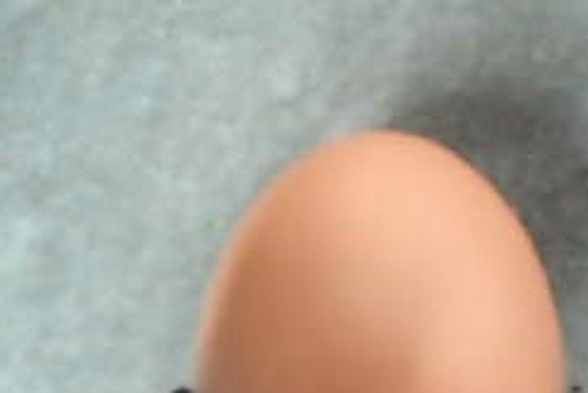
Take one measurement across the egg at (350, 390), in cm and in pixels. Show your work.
Physical size: about 4.1 cm
Edge pixels: (193, 390), (565, 390)
Size in pixels = 565 - 193 = 372 px
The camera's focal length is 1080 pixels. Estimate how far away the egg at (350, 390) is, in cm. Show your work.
Distance = focal length * physical size / size in pixels = 1080 * 4.1 / 372 = 11.9 cm
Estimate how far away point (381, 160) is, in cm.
12.2
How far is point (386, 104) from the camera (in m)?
0.149
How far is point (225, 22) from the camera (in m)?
0.152
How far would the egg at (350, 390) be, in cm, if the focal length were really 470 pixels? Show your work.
Distance = focal length * physical size / size in pixels = 470 * 4.1 / 372 = 5.2 cm
